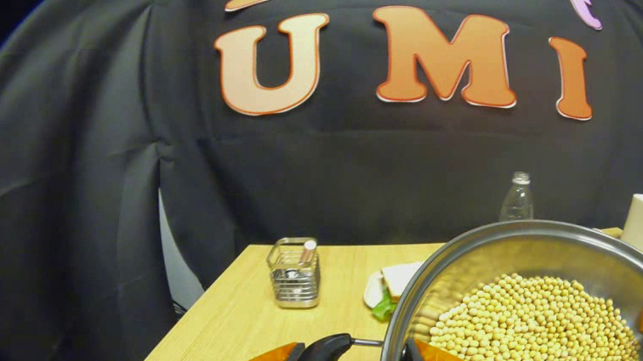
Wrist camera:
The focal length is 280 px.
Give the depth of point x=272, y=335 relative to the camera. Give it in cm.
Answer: 32.2 centimetres
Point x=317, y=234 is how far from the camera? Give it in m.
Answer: 0.755 metres
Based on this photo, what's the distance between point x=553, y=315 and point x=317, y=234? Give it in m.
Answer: 0.656 metres
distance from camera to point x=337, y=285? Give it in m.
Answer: 0.458 metres
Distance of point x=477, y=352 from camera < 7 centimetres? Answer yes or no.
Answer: no
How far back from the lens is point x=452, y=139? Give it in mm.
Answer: 621 millimetres
